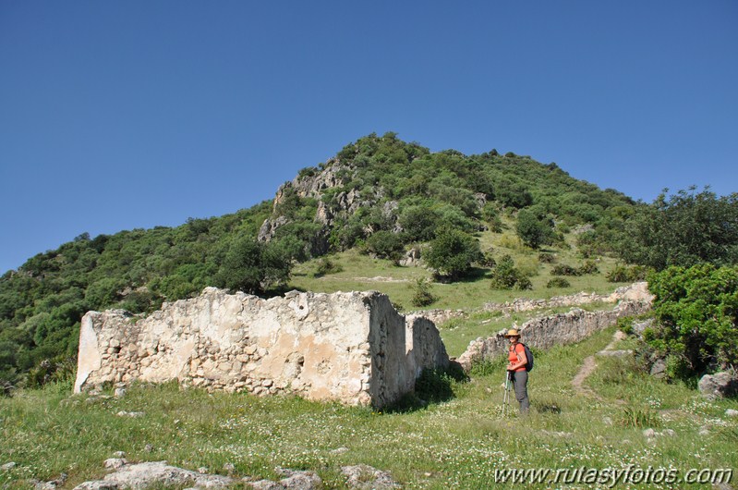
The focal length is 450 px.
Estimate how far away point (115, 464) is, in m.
4.934
